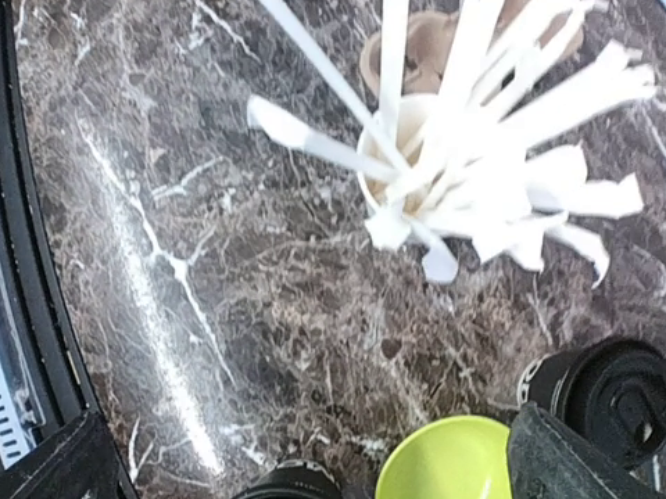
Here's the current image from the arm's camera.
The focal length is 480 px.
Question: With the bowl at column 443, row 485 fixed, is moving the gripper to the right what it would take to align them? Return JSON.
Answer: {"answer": true}

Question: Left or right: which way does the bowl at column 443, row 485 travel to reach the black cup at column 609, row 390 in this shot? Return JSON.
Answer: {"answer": "right"}

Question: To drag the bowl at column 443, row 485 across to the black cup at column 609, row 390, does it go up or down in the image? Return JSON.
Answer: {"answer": "up"}

